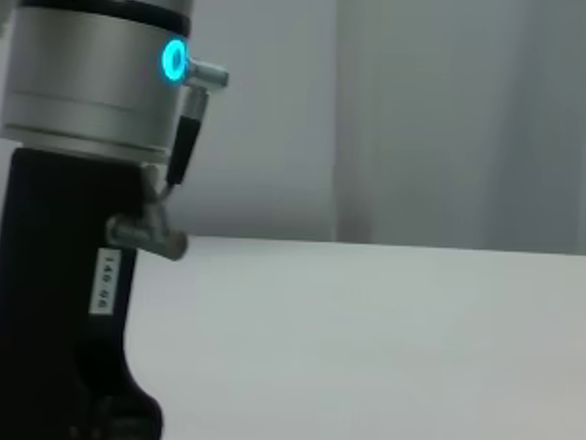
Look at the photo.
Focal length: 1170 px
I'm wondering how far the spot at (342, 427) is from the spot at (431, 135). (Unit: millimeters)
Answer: I'd say 306 mm.
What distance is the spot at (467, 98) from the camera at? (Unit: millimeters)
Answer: Depth: 783 mm.
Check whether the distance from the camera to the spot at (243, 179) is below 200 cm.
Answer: Yes.
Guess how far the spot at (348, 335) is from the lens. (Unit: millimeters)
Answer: Looks like 627 mm.
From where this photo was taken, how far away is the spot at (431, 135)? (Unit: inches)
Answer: Looks like 31.1 in.
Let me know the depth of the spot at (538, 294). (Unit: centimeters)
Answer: Its depth is about 69.2 cm.
